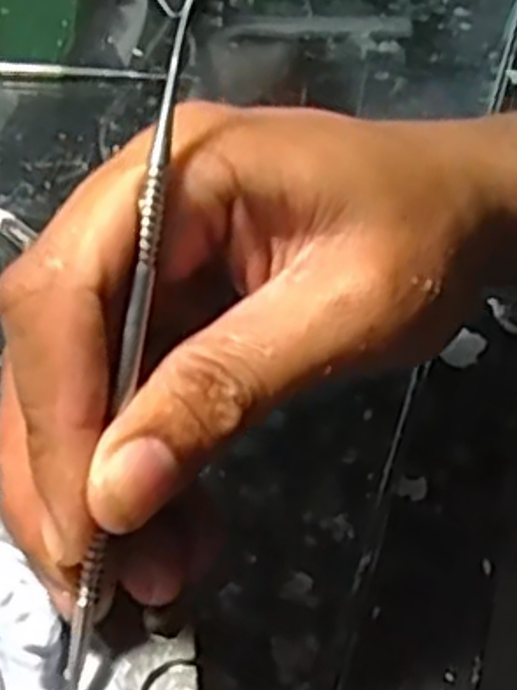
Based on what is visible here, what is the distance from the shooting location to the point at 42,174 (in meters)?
0.391

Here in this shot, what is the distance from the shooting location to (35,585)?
19.6 centimetres

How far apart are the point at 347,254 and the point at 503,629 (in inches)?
42.81

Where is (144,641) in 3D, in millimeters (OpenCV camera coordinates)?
(-22, 58, 201)

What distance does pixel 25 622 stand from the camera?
0.194 meters

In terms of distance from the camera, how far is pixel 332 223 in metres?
0.200

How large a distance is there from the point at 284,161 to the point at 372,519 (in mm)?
126

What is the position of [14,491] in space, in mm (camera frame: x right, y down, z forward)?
(-46, 27, 190)

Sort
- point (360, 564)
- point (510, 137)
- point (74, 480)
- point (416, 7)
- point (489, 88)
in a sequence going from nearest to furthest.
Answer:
point (74, 480) → point (510, 137) → point (360, 564) → point (489, 88) → point (416, 7)

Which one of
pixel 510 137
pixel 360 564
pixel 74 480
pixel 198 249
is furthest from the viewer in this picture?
pixel 360 564

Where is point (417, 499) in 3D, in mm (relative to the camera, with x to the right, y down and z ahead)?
(46, 44, 292)

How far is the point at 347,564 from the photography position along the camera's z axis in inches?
10.78

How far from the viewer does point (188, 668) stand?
201 mm

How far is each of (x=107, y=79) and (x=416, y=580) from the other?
278mm

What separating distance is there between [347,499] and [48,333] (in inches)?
5.38

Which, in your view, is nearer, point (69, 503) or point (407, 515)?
point (69, 503)

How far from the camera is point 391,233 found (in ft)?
0.662

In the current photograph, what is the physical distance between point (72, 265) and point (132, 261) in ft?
0.037

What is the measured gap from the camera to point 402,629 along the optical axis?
10.35 inches

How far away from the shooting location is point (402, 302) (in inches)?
7.78

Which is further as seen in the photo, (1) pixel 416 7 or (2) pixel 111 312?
(1) pixel 416 7
